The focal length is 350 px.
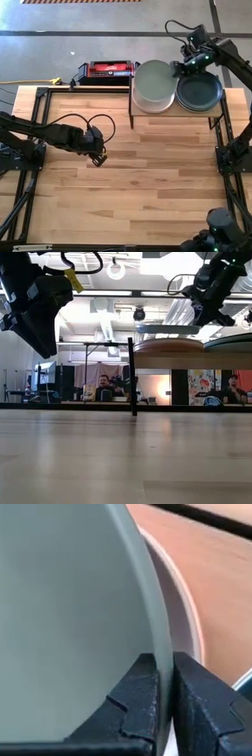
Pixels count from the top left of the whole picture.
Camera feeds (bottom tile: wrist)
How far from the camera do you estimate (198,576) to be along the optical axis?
19.4 cm

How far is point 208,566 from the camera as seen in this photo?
19.1 cm

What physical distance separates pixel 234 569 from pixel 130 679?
0.123 meters

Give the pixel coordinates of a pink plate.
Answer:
(186, 626)

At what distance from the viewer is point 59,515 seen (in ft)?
0.374

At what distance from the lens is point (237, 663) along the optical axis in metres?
0.188

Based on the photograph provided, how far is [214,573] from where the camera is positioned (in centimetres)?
19.0

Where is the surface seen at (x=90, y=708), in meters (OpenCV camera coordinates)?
(-0.013, 0.030, 0.137)

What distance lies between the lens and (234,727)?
63 millimetres

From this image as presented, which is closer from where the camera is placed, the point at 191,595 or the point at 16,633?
the point at 16,633

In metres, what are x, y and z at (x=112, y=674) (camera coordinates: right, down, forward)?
(-0.005, 0.015, 0.125)

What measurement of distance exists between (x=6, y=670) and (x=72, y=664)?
0.131 ft

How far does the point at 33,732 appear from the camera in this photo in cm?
15.7

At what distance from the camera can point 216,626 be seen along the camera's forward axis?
0.627 ft

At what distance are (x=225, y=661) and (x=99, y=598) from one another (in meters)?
0.100

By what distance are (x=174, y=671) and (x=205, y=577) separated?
4.38 inches

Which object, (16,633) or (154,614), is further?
(16,633)

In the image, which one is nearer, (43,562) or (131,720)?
(131,720)
